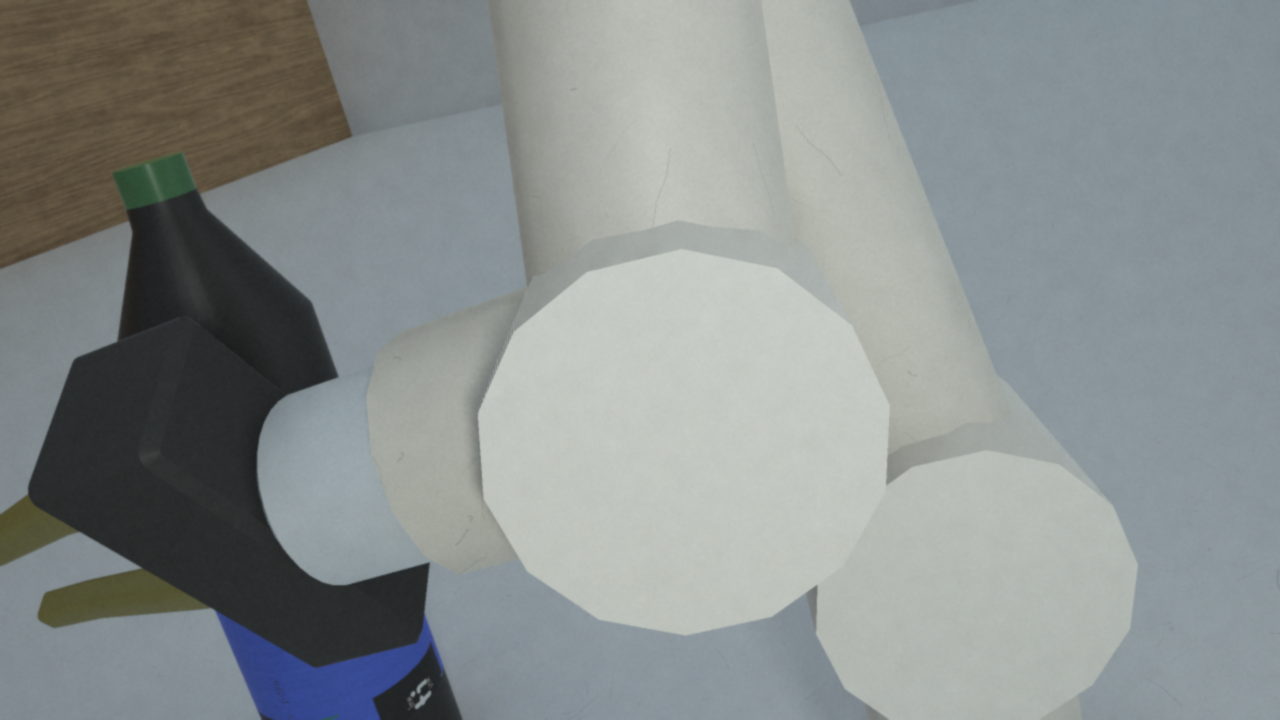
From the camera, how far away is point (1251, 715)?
47.5 cm

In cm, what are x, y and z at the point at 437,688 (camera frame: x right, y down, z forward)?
(-9.8, 15.8, 57.6)

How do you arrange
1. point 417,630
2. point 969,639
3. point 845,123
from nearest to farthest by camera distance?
point 845,123, point 969,639, point 417,630

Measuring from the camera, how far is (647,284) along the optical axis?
0.243m

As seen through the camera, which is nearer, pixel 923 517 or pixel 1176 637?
pixel 923 517

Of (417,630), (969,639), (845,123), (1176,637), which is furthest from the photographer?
(1176,637)

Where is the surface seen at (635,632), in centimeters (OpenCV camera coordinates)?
(-0.2, 14.9, 65.3)

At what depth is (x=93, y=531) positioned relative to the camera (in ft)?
1.014

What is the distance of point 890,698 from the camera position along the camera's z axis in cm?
33.8

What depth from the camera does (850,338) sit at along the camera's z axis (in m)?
0.246

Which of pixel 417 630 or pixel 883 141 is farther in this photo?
pixel 417 630

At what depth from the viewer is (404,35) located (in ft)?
13.838

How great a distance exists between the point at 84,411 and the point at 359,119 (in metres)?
4.350

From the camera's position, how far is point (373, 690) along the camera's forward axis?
1.785ft

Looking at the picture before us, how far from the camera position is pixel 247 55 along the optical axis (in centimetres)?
410.1

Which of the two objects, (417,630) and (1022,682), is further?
(417,630)

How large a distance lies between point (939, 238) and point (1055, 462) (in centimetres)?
6.8

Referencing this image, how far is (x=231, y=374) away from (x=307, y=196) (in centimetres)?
284.1

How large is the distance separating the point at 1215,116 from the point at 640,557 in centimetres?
135.4

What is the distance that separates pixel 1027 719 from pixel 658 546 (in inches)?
5.73

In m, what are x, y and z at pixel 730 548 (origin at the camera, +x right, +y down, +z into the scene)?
(0.020, 0.041, 0.262)

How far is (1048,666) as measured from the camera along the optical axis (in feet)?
1.097

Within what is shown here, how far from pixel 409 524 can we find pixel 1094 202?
1.052 metres
